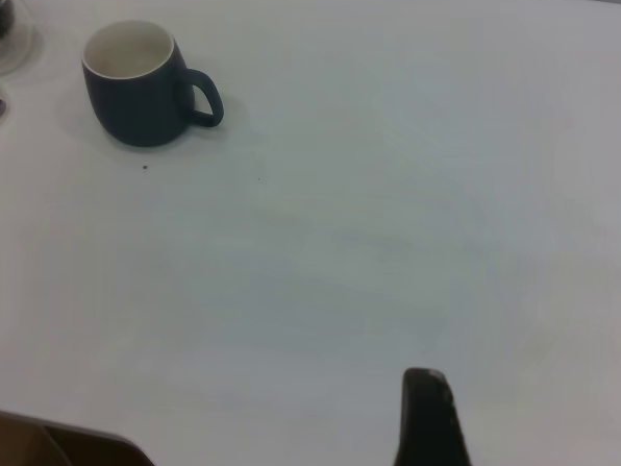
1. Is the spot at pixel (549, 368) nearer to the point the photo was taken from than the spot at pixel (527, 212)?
yes
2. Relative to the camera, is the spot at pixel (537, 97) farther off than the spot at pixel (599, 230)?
yes
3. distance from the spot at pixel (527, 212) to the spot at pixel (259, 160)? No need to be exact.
25 centimeters
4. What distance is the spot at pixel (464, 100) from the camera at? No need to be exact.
64 centimeters
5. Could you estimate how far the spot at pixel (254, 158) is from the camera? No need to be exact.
60 centimeters
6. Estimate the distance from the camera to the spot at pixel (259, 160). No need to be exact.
60 centimeters
